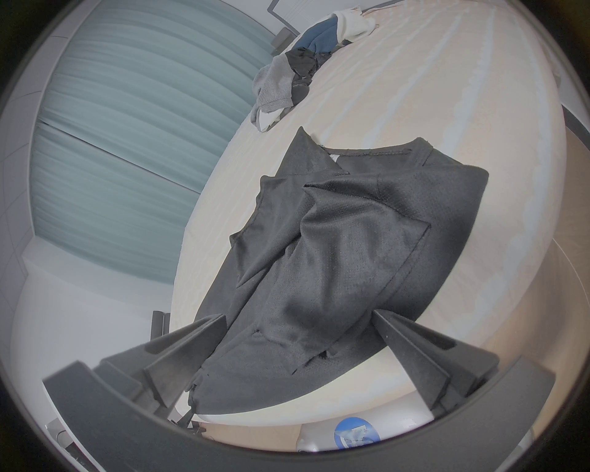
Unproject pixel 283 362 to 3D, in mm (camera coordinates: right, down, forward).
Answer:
(-9, 107, 114)

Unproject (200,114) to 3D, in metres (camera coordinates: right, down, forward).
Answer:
(-0.828, -1.072, 1.058)

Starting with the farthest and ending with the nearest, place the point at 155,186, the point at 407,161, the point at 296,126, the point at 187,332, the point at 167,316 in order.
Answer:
the point at 167,316
the point at 155,186
the point at 296,126
the point at 407,161
the point at 187,332

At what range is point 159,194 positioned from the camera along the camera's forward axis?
1299 millimetres

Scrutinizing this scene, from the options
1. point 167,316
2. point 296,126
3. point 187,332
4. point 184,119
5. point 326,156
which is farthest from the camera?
point 167,316

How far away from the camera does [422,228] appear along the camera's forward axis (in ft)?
0.247

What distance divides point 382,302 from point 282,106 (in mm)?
417

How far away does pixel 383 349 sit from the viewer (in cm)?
7.9

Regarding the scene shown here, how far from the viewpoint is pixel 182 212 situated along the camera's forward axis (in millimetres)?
1524

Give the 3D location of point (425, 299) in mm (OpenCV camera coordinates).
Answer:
(73, 35, 71)

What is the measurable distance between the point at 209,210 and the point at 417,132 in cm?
67.7

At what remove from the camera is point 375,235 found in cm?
9.2

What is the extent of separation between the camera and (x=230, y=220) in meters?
0.351

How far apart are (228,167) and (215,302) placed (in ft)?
1.870

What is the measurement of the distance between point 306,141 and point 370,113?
0.087 metres

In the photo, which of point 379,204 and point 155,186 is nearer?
point 379,204

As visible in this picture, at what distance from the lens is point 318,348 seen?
95 millimetres

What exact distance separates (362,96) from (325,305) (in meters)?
0.255

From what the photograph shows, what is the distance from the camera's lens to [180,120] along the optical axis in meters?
1.011

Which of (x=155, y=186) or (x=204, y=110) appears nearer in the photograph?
(x=204, y=110)

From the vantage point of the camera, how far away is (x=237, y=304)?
7.73 inches

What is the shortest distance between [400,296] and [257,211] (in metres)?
0.212
